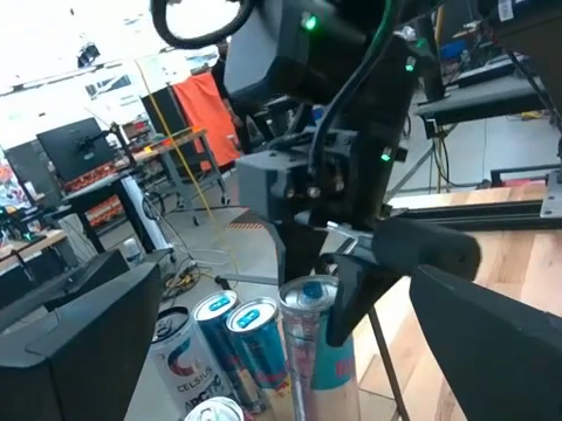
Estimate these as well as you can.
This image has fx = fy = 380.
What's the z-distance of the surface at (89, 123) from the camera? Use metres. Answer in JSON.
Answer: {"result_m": 3.12}
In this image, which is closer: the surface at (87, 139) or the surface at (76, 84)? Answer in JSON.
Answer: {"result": "surface at (87, 139)"}
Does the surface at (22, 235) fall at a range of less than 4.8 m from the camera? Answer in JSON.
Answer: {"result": true}
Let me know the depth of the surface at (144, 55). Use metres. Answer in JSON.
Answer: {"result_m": 5.04}
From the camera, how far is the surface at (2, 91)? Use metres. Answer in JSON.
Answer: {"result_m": 3.90}
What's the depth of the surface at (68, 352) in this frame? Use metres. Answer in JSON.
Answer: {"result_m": 0.06}
